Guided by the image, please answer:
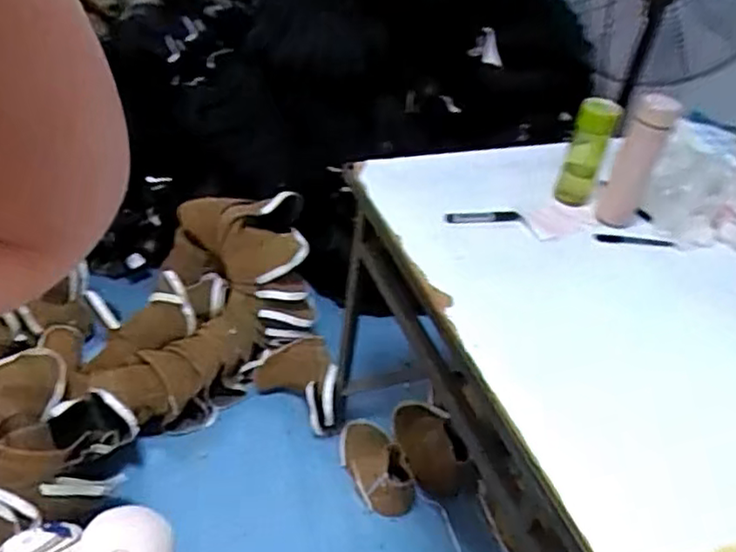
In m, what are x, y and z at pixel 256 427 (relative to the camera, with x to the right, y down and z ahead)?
(-0.295, 0.402, 1.739)

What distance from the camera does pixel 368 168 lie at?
1.357m

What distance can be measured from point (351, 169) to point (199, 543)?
2.893 feet

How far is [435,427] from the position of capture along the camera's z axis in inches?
65.20

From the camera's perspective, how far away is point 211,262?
192.9cm

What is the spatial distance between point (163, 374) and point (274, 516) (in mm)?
468

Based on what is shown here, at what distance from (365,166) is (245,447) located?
80.5 centimetres

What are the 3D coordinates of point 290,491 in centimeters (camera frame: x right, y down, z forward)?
(-18.8, 52.3, 159.3)

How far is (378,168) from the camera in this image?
4.487ft

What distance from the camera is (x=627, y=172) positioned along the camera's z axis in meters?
1.248

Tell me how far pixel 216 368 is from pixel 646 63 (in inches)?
61.84

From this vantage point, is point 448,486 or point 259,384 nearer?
point 448,486

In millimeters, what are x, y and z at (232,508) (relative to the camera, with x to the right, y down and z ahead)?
(-314, 541, 1526)

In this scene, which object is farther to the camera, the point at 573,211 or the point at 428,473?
the point at 428,473

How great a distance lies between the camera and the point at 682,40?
1.903 meters

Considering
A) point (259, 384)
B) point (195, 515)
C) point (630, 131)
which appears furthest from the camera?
point (259, 384)

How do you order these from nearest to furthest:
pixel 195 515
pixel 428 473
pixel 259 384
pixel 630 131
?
pixel 630 131 < pixel 195 515 < pixel 428 473 < pixel 259 384

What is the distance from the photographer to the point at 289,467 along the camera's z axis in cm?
165.0

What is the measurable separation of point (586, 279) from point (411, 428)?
67.5 cm

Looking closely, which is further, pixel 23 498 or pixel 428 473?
pixel 428 473

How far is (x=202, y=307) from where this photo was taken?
73.85 inches

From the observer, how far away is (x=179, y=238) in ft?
6.493

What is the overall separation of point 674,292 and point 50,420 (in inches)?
53.11
